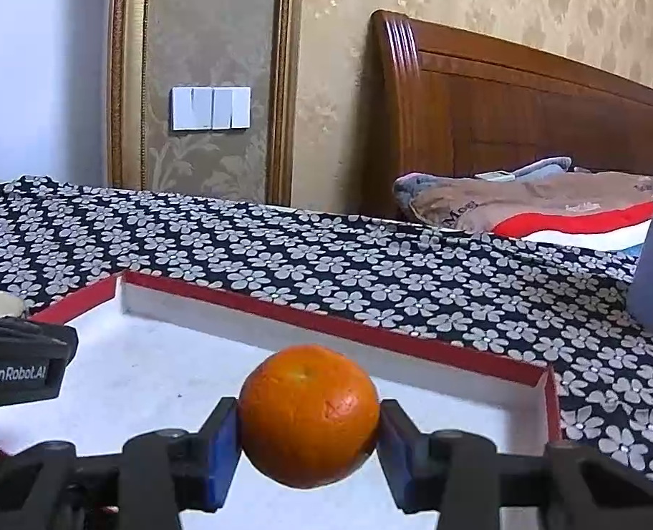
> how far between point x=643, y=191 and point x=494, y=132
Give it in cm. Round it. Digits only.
60
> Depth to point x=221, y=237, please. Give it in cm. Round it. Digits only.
59
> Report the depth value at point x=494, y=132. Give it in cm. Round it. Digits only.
145
